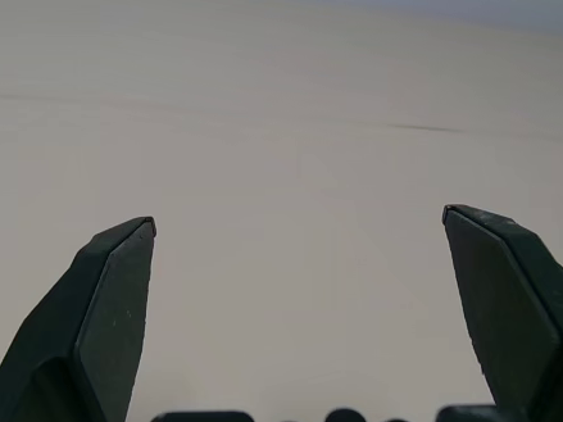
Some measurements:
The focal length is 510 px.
Which is closer: pixel [82, 307], pixel [139, 276]?
Answer:
Pixel [82, 307] is closer to the camera.
depth from camera for pixel [31, 343]
Answer:
About 7.8 cm from the camera.
What's the range from the camera to pixel [527, 388]?
Answer:
I'd estimate 8.6 cm.
Is the separation between pixel [500, 222] and the camera under 20 cm? Answer yes or no.
Answer:
Yes.
Depth to pixel [522, 389], please.
Answer:
About 8.7 cm from the camera.
What's the depth to pixel [490, 308]?
Answer:
Pixel [490, 308] sits about 10.1 cm away.
